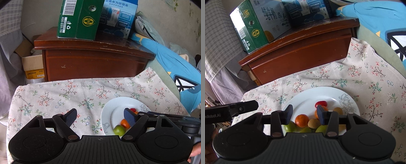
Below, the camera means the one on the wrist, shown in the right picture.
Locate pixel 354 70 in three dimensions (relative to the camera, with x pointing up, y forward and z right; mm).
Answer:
(49, 288, 173)

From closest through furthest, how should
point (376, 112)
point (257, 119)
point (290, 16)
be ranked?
point (257, 119) → point (376, 112) → point (290, 16)

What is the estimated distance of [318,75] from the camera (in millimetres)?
341

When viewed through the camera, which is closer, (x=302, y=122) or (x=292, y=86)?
(x=302, y=122)

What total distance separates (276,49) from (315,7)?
1.027 feet

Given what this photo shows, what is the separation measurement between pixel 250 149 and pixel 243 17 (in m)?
0.365

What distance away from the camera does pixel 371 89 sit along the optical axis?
0.211m

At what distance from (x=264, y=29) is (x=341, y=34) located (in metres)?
0.262

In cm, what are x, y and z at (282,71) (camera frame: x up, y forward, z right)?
(5.5, 37.6, -9.0)

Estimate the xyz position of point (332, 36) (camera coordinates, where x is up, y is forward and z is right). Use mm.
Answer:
(164, 274, 97)

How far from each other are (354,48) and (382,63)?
4.60 inches

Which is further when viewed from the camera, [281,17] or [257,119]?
[281,17]

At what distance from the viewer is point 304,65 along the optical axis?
0.360 meters

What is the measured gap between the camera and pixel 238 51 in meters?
0.523

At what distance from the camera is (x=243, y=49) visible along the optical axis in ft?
2.108

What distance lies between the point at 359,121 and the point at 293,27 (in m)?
0.552

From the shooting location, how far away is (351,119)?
7.3 cm

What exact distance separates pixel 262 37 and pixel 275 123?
0.298m

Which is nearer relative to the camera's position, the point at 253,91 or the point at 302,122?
the point at 302,122

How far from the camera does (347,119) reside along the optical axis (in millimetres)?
80

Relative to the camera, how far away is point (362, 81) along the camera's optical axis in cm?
24.4

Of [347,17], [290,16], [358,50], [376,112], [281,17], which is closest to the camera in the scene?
[376,112]

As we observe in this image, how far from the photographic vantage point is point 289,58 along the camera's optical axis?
337 millimetres
